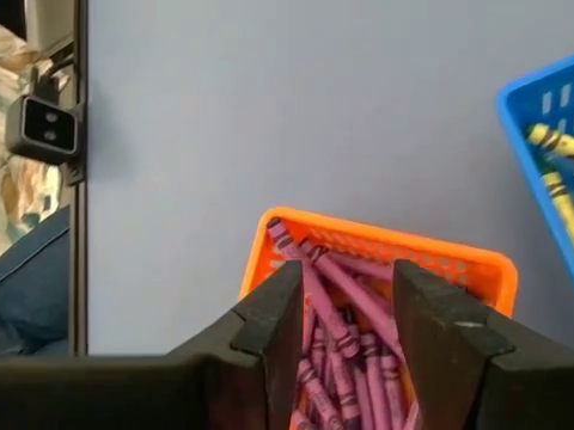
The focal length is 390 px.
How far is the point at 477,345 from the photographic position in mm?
61

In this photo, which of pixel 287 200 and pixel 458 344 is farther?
pixel 287 200

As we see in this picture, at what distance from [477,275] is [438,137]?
0.297ft

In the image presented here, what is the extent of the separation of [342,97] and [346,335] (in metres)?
0.146

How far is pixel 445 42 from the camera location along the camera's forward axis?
22.0 cm

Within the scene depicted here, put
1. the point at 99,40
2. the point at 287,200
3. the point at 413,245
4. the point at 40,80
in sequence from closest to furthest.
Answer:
the point at 413,245
the point at 287,200
the point at 40,80
the point at 99,40

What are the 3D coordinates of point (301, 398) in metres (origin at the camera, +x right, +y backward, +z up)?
(0.009, -0.217, -0.102)

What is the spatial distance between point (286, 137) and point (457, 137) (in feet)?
0.358

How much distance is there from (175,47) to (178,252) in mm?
178

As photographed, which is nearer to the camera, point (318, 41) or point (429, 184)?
point (429, 184)

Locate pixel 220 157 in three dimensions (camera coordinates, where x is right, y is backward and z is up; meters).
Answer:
(-0.048, -0.288, 0.042)

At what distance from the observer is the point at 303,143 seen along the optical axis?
0.255 m

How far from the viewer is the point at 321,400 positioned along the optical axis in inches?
8.11

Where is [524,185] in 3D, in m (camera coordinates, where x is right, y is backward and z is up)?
(0.119, -0.187, 0.015)

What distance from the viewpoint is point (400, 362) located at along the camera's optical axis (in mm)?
196

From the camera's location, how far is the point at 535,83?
0.143 metres

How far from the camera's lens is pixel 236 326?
0.068 m

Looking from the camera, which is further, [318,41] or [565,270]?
[318,41]

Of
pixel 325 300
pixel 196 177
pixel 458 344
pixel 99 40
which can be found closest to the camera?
pixel 458 344

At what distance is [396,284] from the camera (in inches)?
4.08

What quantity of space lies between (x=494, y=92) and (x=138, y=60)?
0.301 meters

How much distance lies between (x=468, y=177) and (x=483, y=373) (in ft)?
0.533

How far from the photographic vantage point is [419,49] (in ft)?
0.747
